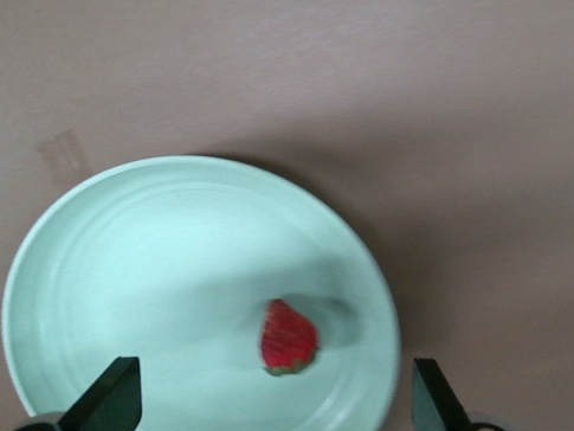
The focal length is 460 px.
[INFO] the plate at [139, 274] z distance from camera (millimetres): 246
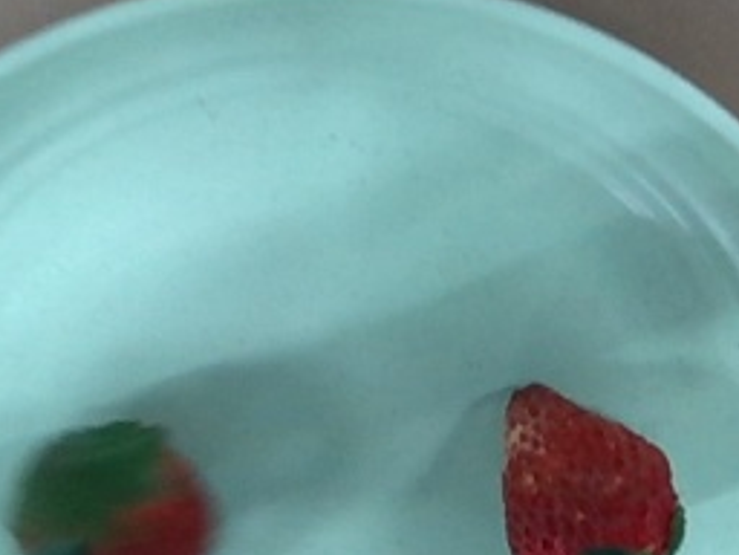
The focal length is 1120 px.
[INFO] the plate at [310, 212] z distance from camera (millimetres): 192
